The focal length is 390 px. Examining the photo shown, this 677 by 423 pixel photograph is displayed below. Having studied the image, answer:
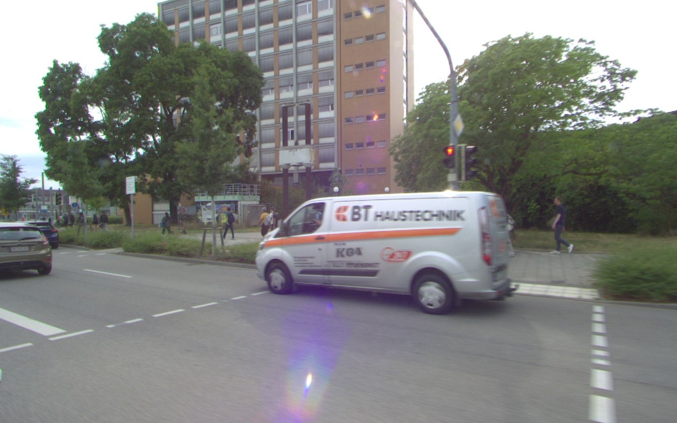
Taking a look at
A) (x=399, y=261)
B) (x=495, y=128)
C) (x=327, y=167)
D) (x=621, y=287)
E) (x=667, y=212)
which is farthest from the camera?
(x=327, y=167)

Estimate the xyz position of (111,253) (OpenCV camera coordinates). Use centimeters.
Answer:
(-1001, 180, 1705)

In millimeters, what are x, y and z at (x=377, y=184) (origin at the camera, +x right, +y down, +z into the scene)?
(5565, -3613, 54322)

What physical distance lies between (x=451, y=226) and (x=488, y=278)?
95cm

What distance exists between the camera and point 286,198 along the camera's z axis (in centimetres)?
3559

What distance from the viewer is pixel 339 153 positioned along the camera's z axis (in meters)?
56.7

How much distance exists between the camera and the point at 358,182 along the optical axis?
55491 millimetres

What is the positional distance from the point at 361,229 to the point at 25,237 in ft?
29.8

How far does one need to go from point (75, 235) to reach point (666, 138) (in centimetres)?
2821

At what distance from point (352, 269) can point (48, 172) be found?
3735cm

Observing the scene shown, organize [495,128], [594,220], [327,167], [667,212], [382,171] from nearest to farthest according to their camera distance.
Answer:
1. [495,128]
2. [667,212]
3. [594,220]
4. [382,171]
5. [327,167]

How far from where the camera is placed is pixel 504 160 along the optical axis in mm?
11820

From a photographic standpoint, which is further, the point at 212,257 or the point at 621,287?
the point at 212,257

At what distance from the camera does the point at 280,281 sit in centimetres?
787

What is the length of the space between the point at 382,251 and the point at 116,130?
3474cm

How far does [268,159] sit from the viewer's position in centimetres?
6197

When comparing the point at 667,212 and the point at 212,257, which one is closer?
the point at 212,257

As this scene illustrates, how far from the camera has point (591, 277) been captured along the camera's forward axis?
8660 mm

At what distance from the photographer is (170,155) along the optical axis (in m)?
34.9

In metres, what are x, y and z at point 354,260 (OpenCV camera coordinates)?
(0.29, 0.84, 6.85)

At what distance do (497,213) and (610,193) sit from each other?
1817 centimetres

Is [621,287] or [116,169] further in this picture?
[116,169]

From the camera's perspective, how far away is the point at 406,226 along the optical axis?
6.49 meters
